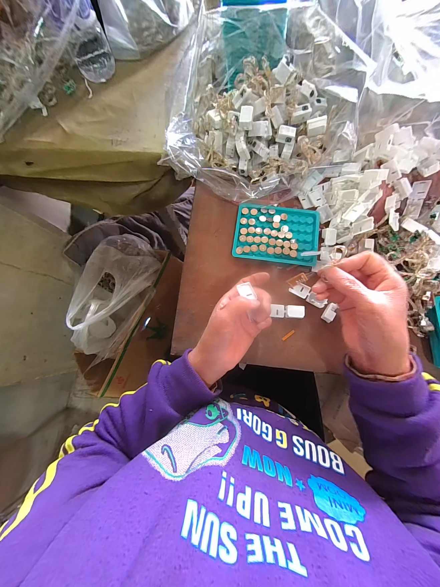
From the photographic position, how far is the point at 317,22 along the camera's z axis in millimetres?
305

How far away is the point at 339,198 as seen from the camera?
324 mm

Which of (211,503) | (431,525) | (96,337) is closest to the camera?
(211,503)

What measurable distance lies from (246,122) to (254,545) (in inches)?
17.68

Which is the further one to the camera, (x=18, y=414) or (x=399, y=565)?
(x=18, y=414)

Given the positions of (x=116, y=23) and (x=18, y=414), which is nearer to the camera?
(x=116, y=23)

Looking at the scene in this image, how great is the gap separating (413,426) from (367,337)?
3.89 inches

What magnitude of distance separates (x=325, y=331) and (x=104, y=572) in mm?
311

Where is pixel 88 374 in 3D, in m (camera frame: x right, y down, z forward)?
(-0.363, 0.222, 0.578)

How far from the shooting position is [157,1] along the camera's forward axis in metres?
0.363

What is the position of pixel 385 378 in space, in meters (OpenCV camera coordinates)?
(0.163, 0.083, 0.206)

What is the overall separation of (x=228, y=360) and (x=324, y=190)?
31.1 cm

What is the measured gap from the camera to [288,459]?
0.229 m

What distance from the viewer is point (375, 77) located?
0.243 meters

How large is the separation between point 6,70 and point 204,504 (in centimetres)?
67.5

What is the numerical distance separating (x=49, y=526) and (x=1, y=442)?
0.851 metres

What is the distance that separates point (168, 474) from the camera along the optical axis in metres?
0.192

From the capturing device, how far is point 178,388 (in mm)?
256

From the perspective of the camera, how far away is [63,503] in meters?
0.164

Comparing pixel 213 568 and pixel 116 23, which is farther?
pixel 116 23

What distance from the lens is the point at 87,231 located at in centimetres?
72.1

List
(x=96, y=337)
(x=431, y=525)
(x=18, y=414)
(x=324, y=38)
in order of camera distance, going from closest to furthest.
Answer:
(x=431, y=525)
(x=324, y=38)
(x=96, y=337)
(x=18, y=414)

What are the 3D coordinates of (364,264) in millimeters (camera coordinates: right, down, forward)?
(155, -31, 225)
